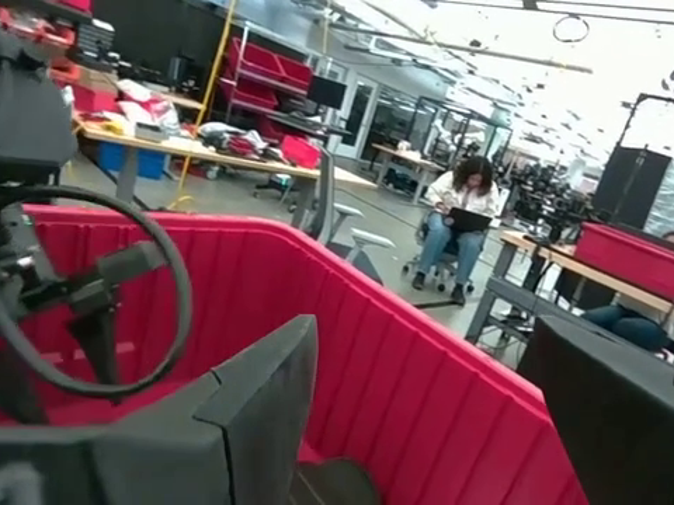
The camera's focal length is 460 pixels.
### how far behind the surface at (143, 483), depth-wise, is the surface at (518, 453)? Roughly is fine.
274 mm

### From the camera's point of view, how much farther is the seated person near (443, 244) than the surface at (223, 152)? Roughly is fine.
963 mm

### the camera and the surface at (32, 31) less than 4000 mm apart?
Yes

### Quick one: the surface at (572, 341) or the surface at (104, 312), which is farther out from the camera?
The surface at (104, 312)

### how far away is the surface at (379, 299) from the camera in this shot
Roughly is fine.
419 mm

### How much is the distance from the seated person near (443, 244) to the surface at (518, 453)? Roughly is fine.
3163 mm

